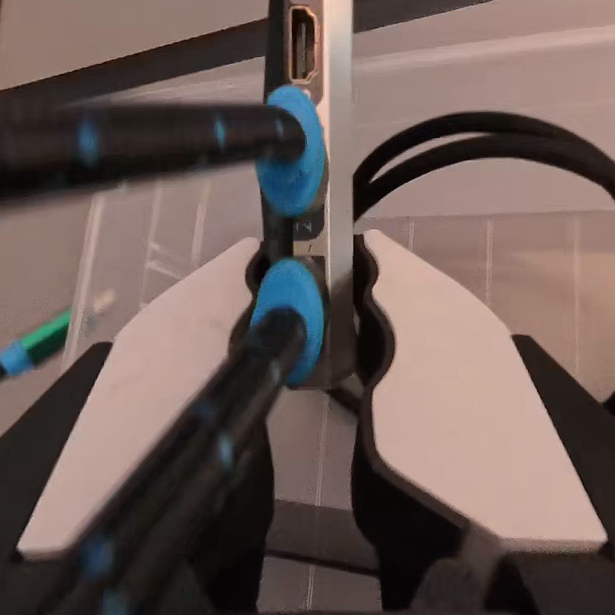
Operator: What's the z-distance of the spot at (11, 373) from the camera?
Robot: 30.7 centimeters.
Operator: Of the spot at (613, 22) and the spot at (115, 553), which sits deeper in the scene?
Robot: The spot at (613, 22).
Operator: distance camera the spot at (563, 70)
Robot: 22.6 centimeters.
